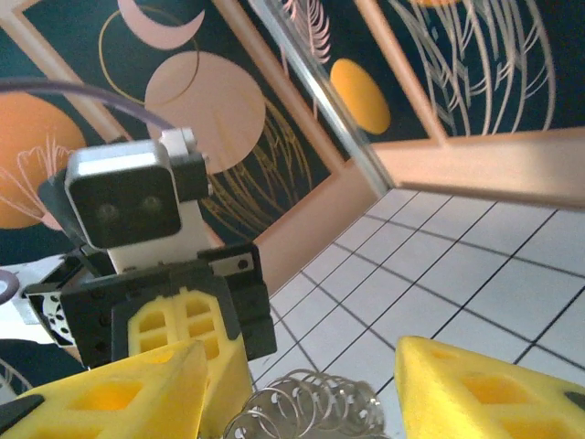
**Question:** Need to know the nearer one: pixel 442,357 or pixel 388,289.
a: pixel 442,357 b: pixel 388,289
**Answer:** a

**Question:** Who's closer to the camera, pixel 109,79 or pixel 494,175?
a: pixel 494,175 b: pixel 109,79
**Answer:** a

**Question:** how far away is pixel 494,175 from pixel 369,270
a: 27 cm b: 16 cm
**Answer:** a

